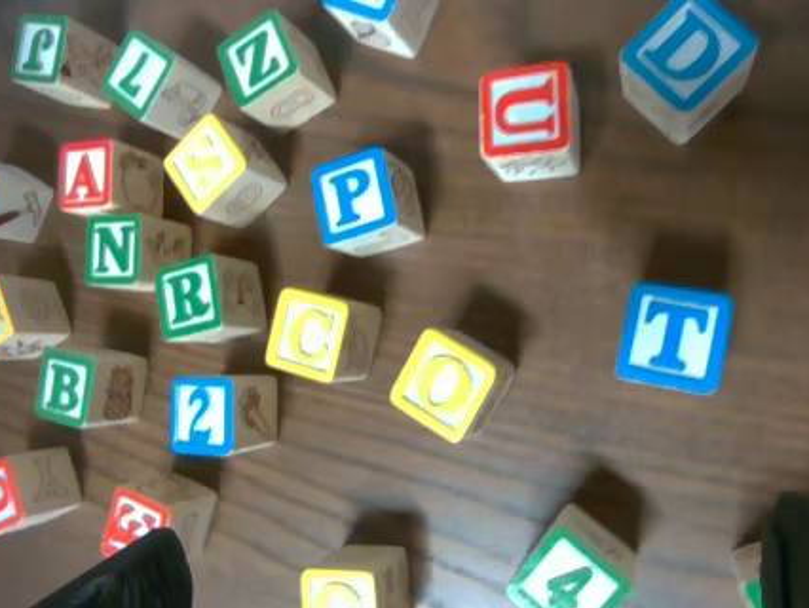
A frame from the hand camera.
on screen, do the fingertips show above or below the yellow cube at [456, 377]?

In the picture, the fingertips are below the yellow cube at [456, 377].

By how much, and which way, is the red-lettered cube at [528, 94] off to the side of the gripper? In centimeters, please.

Looks like 2.3 centimeters to the right.

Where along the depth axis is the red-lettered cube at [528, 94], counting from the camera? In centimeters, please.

I'd say 20.4 centimeters.

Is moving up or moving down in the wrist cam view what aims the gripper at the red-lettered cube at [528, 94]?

Move up in the image.

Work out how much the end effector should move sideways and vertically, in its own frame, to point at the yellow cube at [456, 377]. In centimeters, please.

It's 0.1 centimeters to the left and 2.7 centimeters down.

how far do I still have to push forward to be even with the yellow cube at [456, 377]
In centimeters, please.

Approx. 11.3 centimeters.

